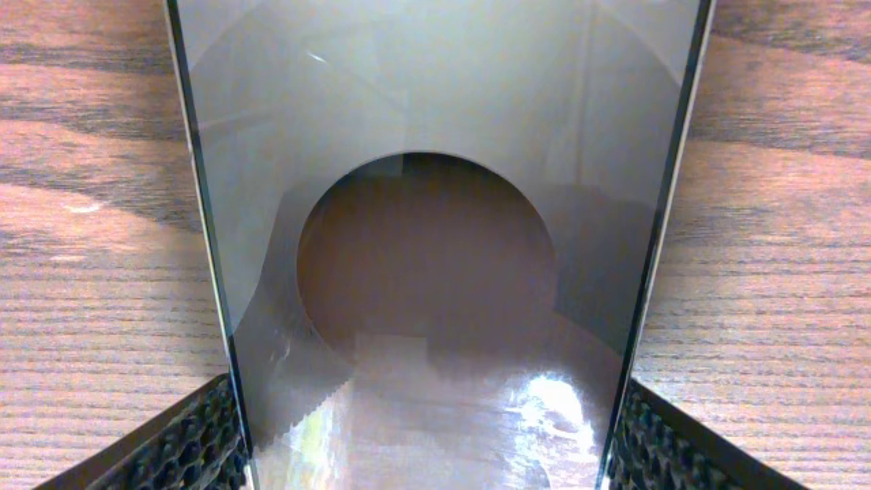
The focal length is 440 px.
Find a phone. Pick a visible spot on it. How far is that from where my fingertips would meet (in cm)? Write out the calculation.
Where the fingertips would meet: at (434, 402), depth ~ 9.5 cm
Phone: at (437, 140), depth ~ 7.3 cm
Ahead = object depth - fingertip depth = 7.3 - 9.5 = -2.2 cm
Right of the fingertips ~ 0.1 cm
Down from the fingertips ~ -5.1 cm
Straight-line distance = sqrt(ahead**2 + right**2 + down**2) = sqrt((-2.2)**2 + 0.1**2 + (-5.1)**2) = 5.6 cm
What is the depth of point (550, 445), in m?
0.096
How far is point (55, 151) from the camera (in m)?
0.079
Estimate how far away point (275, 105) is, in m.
0.071
